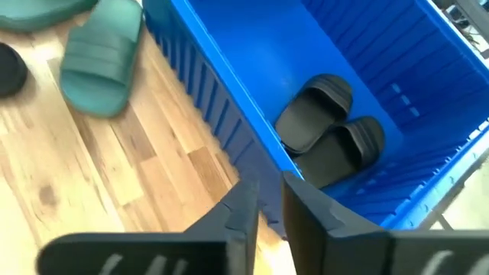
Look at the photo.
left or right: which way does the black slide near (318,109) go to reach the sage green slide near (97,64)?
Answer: Left
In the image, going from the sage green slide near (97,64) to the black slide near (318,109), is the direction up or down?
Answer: Down
